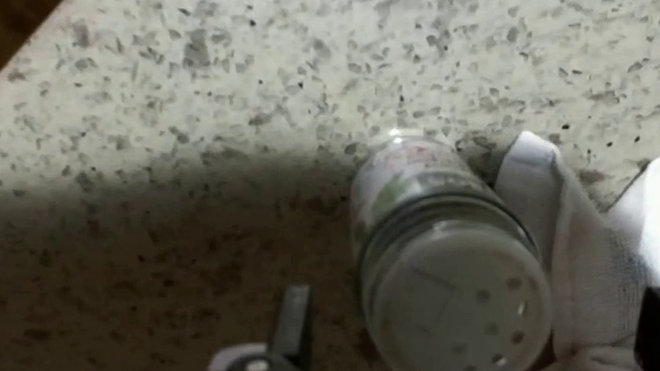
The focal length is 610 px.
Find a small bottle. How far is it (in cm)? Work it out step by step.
Location: (455, 300)
Endpoints: (370, 333), (505, 207)
Size in pixels = √((505 - 370)² + (333 - 207)²) = 185 px
Physical size ≈ 4.2 cm
Depth = focal length × physical size / size in pixels = 610 × 4.2 / 185 = 13.8 cm
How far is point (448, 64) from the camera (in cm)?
21.5
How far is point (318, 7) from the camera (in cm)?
20.6
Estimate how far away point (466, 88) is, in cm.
21.9
